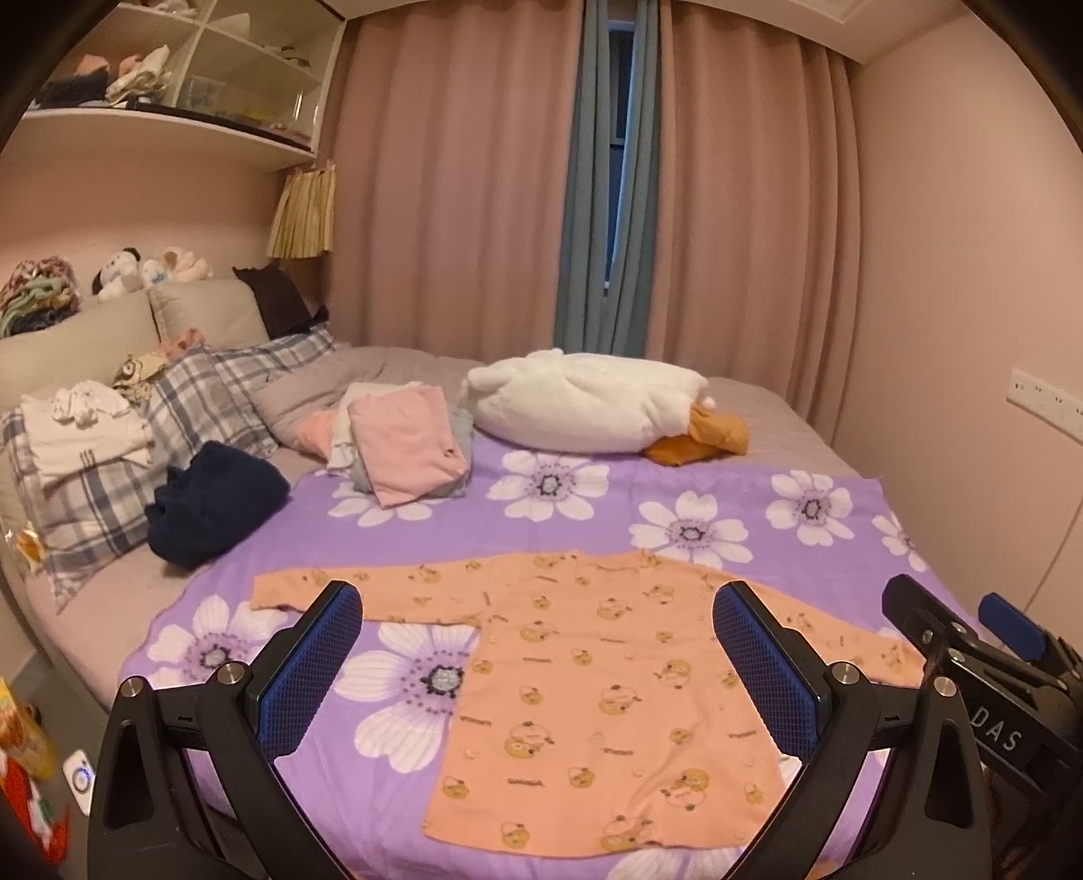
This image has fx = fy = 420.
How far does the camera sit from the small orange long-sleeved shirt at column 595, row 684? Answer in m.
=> 0.427 m.
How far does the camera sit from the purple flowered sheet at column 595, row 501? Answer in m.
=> 0.819 m.
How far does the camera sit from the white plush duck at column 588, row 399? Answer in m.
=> 0.821 m.
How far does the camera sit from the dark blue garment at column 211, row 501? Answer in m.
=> 0.561 m.
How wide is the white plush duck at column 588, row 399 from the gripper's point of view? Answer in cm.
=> Somewhere near 21.2 cm.
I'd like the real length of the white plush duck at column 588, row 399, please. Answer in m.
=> About 0.491 m, I think.
